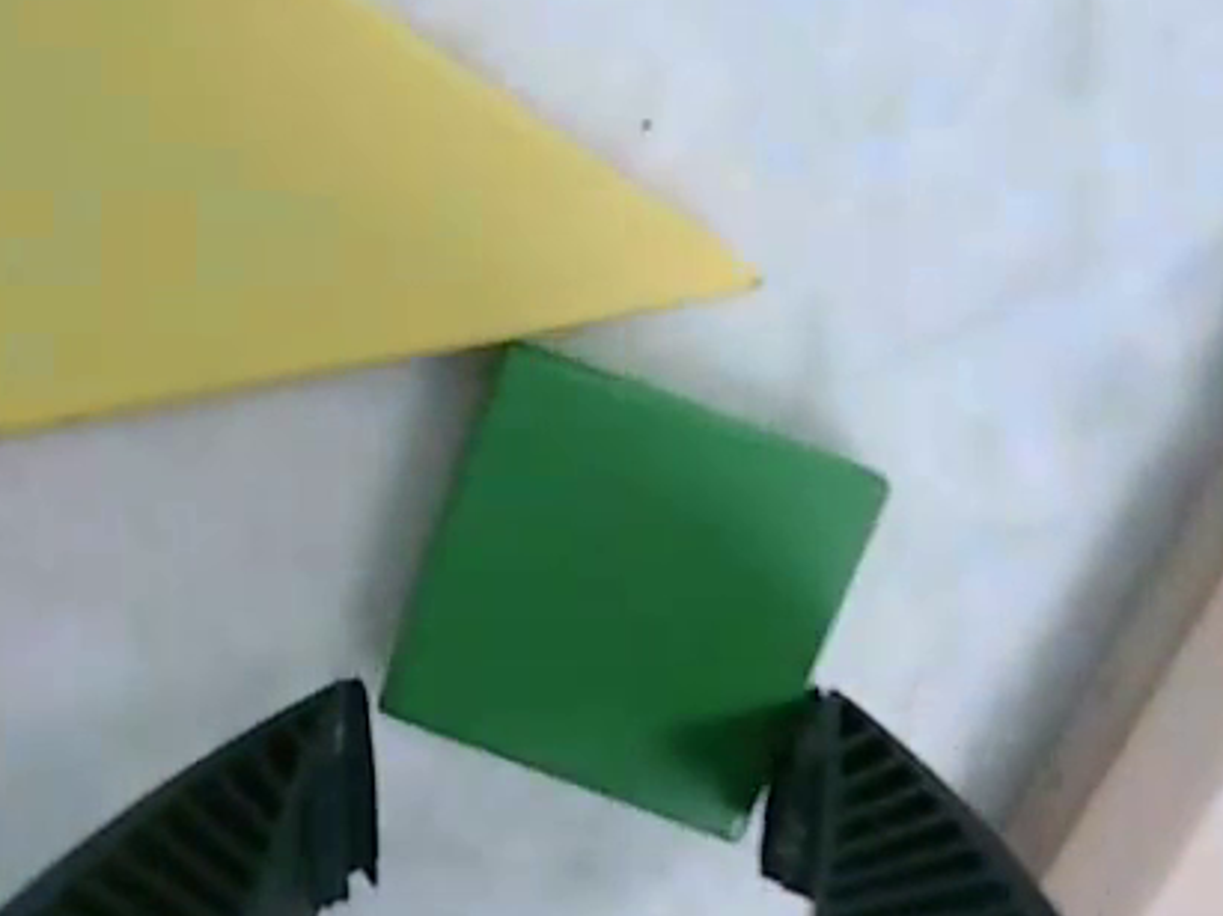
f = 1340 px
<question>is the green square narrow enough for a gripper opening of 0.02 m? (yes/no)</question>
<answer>No</answer>
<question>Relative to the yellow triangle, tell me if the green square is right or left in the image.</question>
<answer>Right</answer>
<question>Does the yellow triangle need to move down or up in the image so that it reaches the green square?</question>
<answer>Down</answer>
